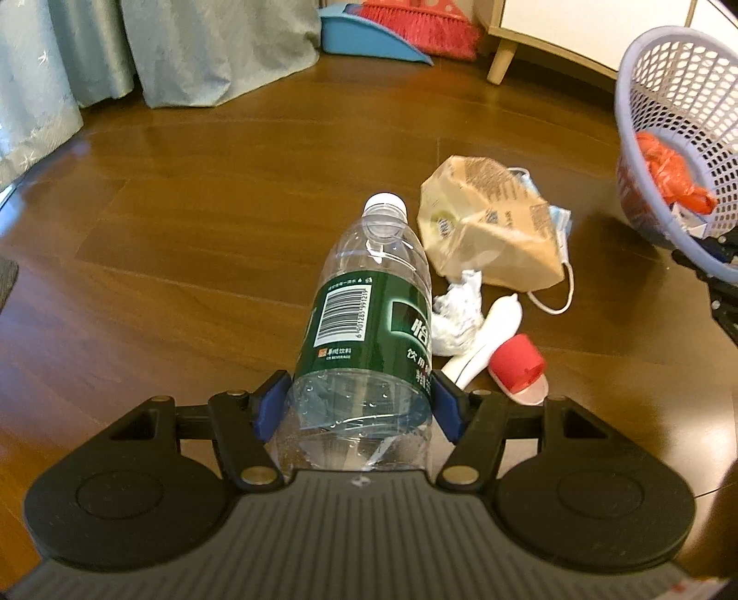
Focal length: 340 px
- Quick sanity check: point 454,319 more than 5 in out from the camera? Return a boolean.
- true
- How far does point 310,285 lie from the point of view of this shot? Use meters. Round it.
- 0.28 m
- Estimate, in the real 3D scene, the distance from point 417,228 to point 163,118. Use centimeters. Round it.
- 46 cm
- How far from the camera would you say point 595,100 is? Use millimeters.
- 587 mm
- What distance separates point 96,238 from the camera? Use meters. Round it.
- 0.30 m
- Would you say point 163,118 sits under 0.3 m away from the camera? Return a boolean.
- false
